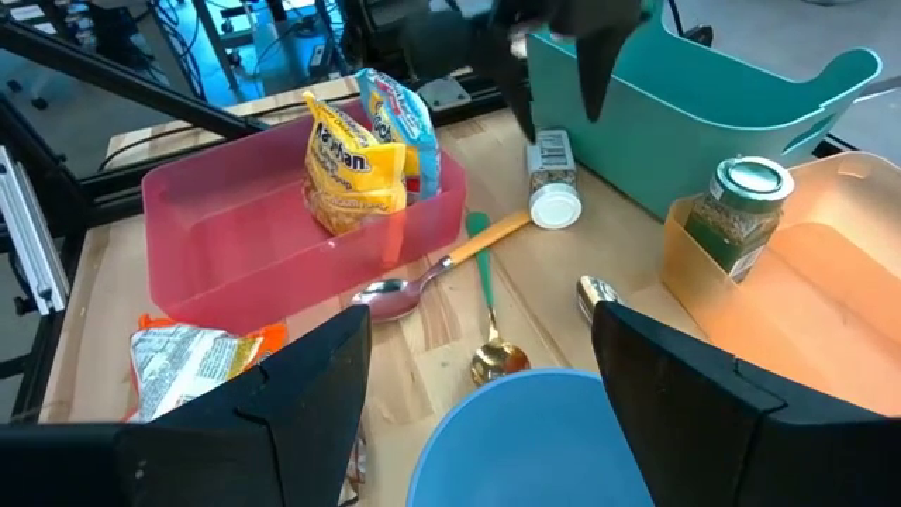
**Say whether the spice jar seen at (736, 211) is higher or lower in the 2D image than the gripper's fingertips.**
In the 2D image, the spice jar seen at (736, 211) appears higher than the gripper's fingertips.

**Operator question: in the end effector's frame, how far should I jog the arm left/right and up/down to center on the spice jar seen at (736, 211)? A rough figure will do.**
The sideways and vertical offset from the gripper's axis to the spice jar seen at (736, 211) is 7 in right and 1 in down.

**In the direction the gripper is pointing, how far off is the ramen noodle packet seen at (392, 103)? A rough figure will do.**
12 in ahead.

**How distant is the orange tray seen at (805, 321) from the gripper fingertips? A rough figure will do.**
The fingertips are 14 in from the orange tray seen at (805, 321).

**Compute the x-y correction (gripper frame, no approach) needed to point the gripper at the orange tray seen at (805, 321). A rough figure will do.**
To line the gripper up with the orange tray seen at (805, 321) in its own frame, it should move 10 in right and 4 in down.

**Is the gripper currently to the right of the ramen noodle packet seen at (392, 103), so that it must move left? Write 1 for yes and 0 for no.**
1

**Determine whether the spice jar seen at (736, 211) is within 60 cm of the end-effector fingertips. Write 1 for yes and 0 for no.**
1

